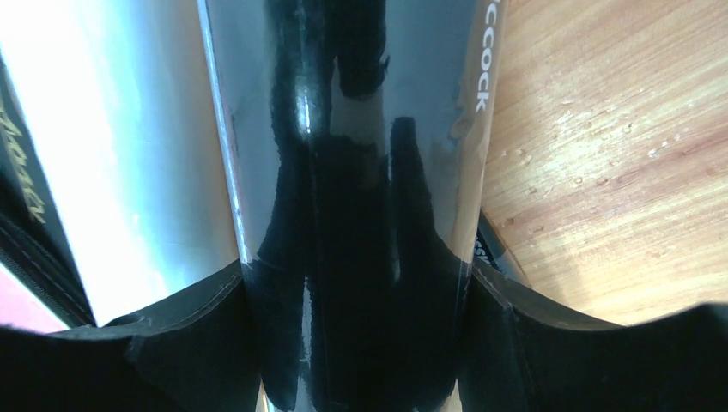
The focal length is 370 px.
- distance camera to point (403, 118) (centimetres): 6.8
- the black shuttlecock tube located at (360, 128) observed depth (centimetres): 6.7
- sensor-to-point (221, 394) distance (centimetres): 8.5
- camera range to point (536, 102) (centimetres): 14.1
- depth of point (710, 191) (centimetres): 13.4
